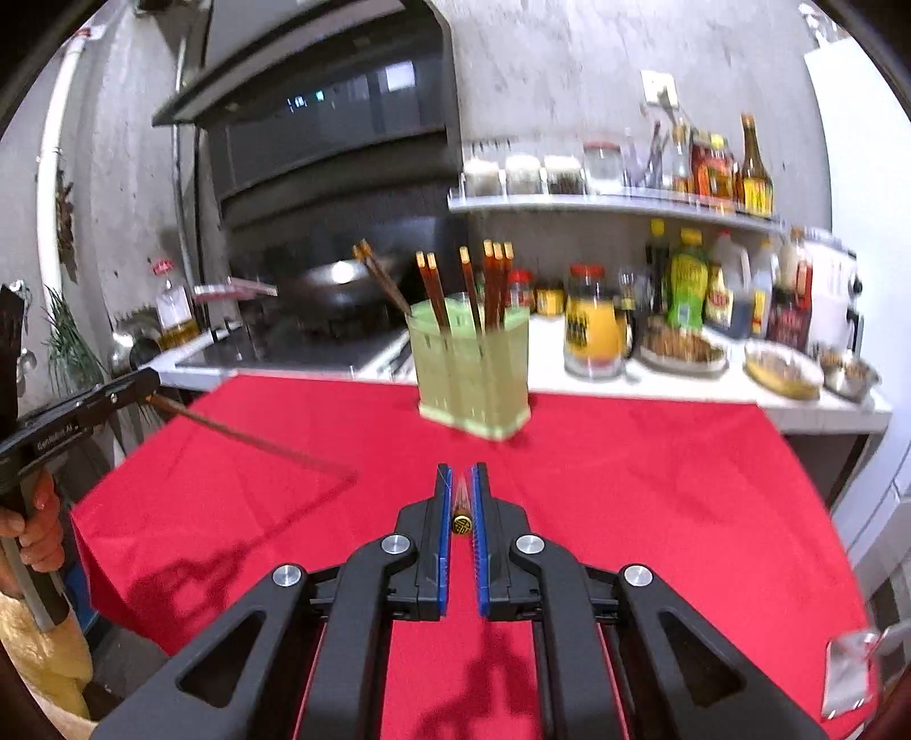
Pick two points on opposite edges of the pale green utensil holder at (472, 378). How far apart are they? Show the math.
Physical size ≈ 14.0 cm
Opposite edges: (416, 370), (527, 368)
Apparent size = √((527 − 416)² + (370 − 368)²) = 111 px
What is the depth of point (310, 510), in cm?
32.2
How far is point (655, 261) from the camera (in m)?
0.693
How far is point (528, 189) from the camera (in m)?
0.672
